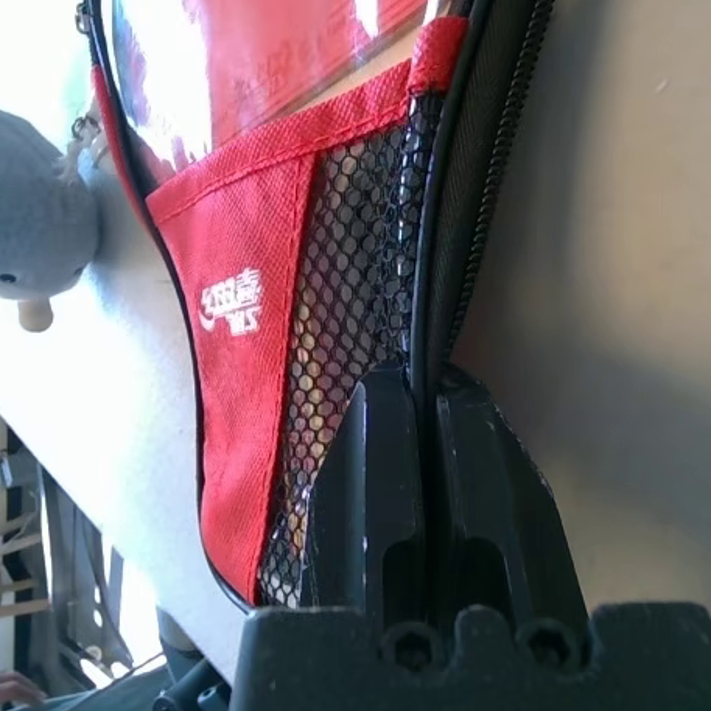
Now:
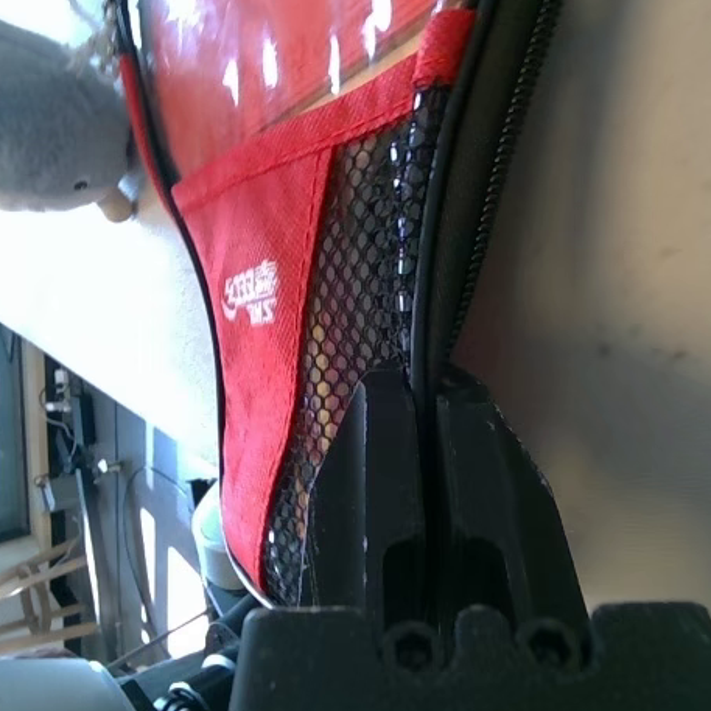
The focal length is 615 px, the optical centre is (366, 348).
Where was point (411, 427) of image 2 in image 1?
on the gripper
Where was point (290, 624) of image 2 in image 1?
on the gripper
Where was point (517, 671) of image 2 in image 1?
on the gripper
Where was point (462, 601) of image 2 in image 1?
on the gripper
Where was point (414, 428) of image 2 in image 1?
on the gripper
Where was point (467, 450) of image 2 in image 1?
on the gripper
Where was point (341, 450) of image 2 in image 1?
on the gripper
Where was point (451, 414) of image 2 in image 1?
on the gripper
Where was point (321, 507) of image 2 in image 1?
on the gripper
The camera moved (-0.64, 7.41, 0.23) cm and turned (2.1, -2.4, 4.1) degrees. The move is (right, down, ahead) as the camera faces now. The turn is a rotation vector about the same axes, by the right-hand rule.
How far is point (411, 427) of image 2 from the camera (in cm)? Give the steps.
Same point in image 1: it moves with the camera, so can't triangulate
Depth by eye ≈ 10.1 cm
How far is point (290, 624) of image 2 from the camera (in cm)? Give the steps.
Same point in image 1: it moves with the camera, so can't triangulate
Depth by eye ≈ 6.0 cm
